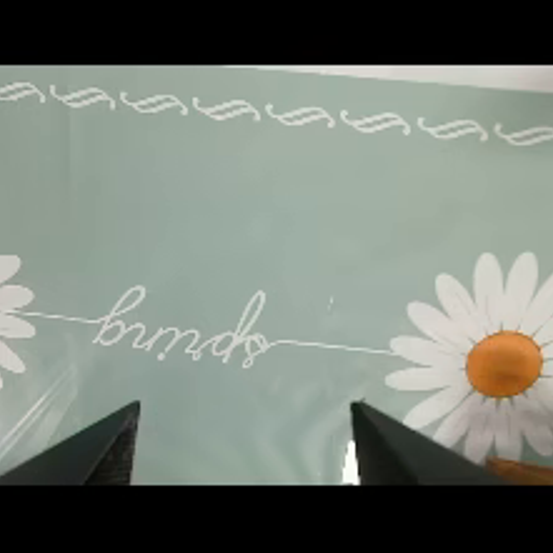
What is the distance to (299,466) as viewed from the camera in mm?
339

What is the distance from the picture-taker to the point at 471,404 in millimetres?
320

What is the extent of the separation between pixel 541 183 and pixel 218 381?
0.636 ft

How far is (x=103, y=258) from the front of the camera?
1.004 feet

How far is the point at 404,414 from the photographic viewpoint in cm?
32.4

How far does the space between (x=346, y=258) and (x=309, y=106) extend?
0.078 metres

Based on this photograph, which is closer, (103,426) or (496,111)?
(103,426)

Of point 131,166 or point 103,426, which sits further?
point 131,166

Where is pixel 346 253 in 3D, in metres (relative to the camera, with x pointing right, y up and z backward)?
(0.036, 0.011, -0.300)

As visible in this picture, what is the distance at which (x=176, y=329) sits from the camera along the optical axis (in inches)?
12.45

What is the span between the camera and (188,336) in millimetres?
317

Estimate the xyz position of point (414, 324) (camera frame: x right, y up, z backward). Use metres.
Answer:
(0.073, -0.025, -0.309)

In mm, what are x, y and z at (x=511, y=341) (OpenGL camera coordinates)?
(123, -34, -308)

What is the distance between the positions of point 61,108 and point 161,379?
0.154 m

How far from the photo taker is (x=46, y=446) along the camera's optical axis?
0.343 meters

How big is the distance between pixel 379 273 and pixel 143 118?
0.142 meters

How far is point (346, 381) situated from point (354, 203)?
0.099 metres

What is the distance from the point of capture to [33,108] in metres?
0.285

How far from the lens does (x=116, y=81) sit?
0.919 feet

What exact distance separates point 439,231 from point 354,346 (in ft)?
0.245
